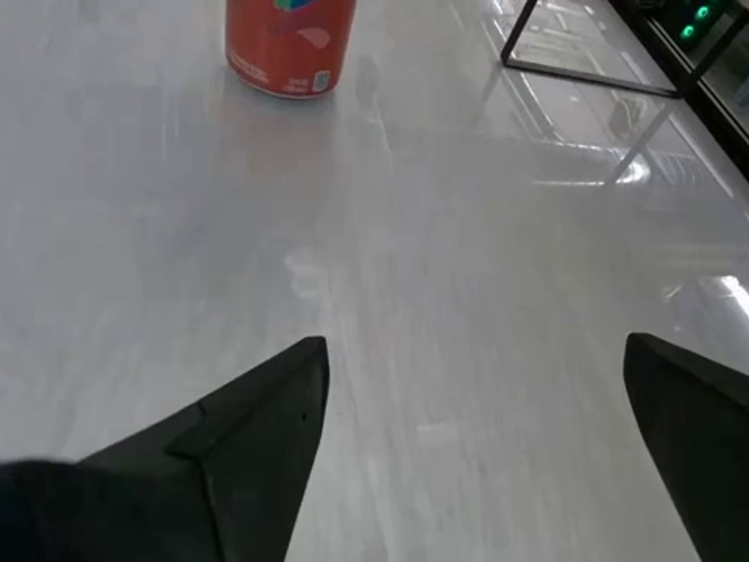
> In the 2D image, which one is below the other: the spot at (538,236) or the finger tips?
the finger tips
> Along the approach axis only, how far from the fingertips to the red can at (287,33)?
around 0.189 meters
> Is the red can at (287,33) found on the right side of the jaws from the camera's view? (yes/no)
no
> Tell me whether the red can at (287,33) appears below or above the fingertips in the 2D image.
above
